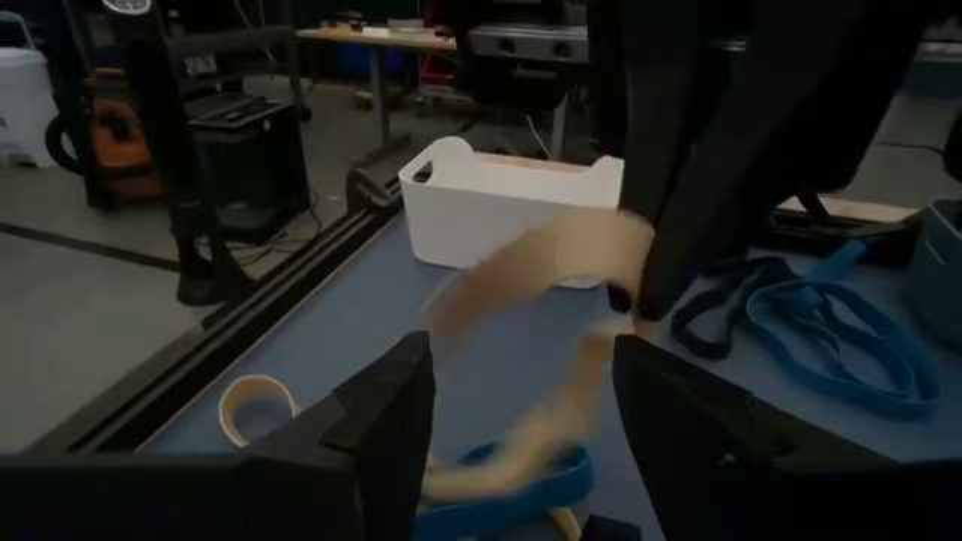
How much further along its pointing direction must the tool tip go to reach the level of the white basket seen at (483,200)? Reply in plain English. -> The forward offset of the white basket seen at (483,200) from the gripper's fingertips along the approach axis is 29.9cm.
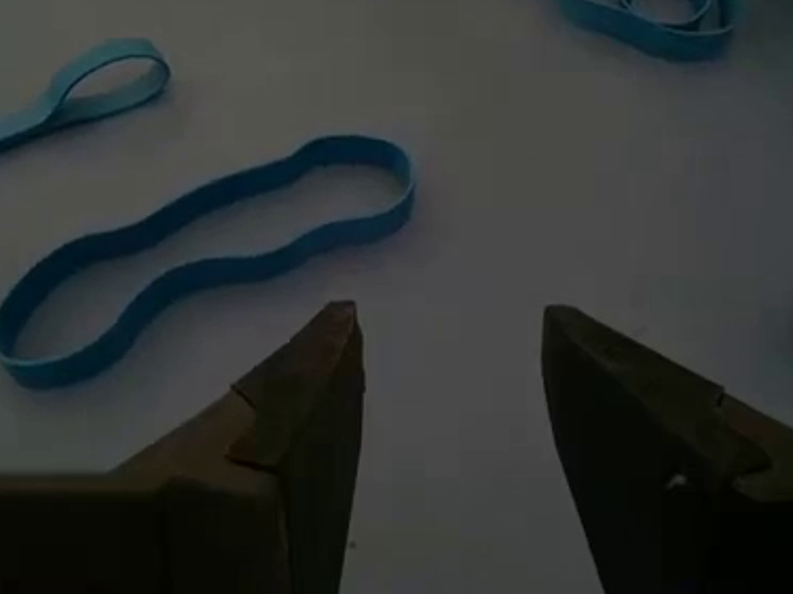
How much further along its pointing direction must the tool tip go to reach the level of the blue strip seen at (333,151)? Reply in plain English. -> The forward offset of the blue strip seen at (333,151) from the gripper's fingertips along the approach axis is 17.3cm.
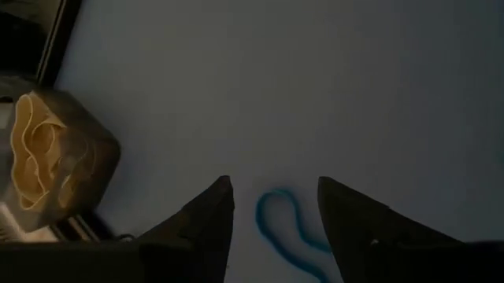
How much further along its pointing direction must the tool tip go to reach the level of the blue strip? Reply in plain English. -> The forward offset of the blue strip from the gripper's fingertips along the approach axis is 9.9cm.
